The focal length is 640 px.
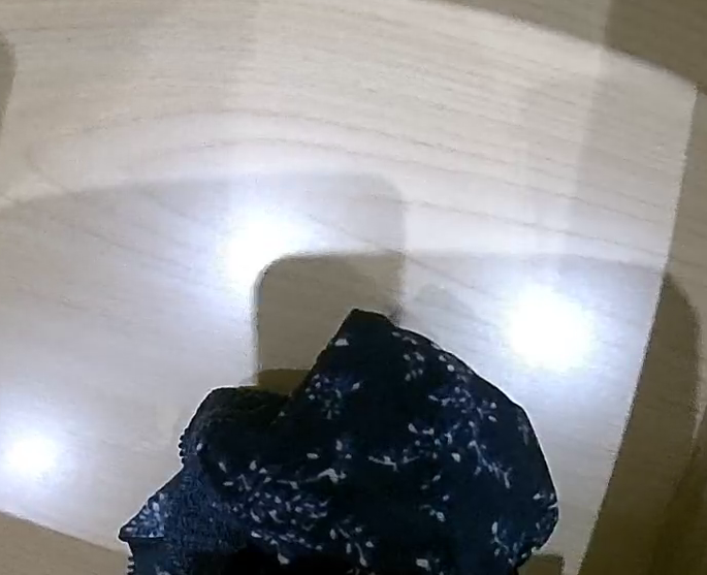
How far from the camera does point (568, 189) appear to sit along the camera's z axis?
12.0 cm

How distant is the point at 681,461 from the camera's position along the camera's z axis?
11.9 centimetres

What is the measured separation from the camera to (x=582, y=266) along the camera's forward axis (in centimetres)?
11.9

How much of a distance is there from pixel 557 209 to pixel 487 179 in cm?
1.5

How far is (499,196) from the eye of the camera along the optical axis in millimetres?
120

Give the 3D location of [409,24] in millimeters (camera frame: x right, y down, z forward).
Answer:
(11, -54, 123)

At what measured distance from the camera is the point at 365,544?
0.284 ft

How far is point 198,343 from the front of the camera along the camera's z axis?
0.397 ft

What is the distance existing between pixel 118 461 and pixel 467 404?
73 millimetres

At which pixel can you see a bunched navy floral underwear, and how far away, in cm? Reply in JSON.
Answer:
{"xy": [380, 496], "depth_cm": 8.8}

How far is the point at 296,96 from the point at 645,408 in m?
0.09

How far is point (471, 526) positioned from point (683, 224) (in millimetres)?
78

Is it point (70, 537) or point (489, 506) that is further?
point (70, 537)

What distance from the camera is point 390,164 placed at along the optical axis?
12.1cm

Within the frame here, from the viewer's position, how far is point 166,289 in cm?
12.2

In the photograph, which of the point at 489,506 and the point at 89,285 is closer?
the point at 489,506

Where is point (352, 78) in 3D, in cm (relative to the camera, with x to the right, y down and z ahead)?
(0.0, -4.2, 12.2)

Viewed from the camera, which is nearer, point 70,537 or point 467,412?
point 467,412
